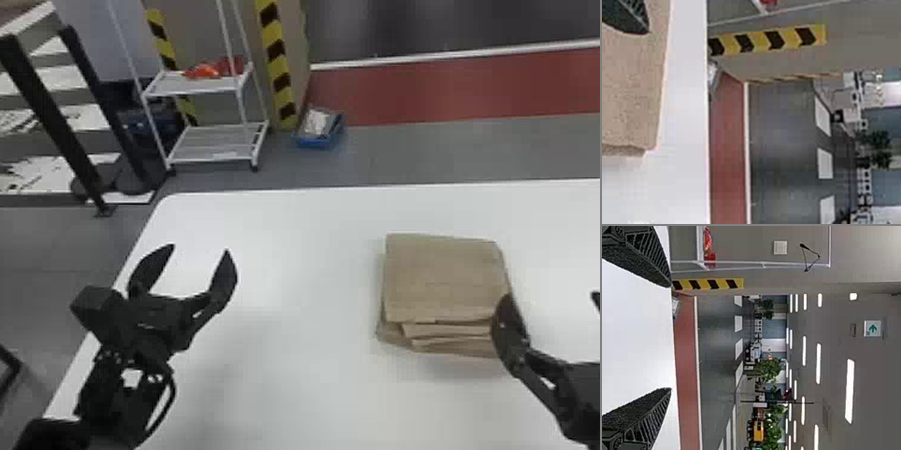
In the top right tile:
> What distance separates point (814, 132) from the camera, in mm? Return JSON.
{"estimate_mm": 6430}
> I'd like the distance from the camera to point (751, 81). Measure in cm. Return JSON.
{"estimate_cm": 320.8}
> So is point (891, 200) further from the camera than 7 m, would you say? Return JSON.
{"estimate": true}
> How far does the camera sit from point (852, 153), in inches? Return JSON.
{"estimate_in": 455.6}
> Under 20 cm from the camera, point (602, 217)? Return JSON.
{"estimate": false}
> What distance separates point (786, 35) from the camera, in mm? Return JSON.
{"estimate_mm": 2245}
